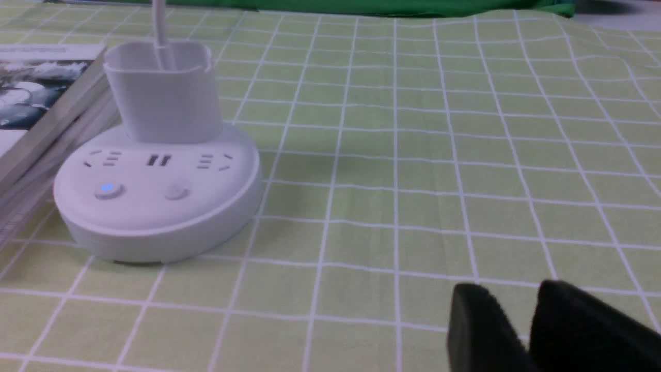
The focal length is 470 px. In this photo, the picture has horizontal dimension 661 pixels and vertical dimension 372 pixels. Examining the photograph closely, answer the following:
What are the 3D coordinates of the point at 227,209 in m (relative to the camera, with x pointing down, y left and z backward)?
(0.010, 0.073, -0.304)

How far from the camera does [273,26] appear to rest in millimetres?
600

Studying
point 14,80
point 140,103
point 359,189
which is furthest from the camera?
point 14,80

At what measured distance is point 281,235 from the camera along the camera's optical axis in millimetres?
322

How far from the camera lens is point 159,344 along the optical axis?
10.17 inches

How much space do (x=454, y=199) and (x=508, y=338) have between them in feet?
0.94

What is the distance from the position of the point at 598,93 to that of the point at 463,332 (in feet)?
1.60

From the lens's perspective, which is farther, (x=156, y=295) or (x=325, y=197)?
(x=325, y=197)

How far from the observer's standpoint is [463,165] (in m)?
0.39

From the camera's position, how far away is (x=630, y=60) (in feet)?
1.83

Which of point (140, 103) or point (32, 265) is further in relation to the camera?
point (140, 103)

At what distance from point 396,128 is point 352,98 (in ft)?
0.22

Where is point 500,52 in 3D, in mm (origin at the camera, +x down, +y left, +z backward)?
(-169, -190, -560)

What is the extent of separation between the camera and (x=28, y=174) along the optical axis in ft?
1.14

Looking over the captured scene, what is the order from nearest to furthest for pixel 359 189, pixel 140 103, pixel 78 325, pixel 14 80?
1. pixel 78 325
2. pixel 140 103
3. pixel 359 189
4. pixel 14 80

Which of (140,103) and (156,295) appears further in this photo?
(140,103)

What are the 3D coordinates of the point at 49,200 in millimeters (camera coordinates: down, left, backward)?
(4, 210, -340)

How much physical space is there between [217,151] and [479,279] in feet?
0.66

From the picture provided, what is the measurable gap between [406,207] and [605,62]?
359 millimetres

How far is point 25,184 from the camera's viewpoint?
339 mm

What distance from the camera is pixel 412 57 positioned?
1.792 feet

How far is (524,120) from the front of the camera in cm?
44.7

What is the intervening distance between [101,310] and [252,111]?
9.10 inches
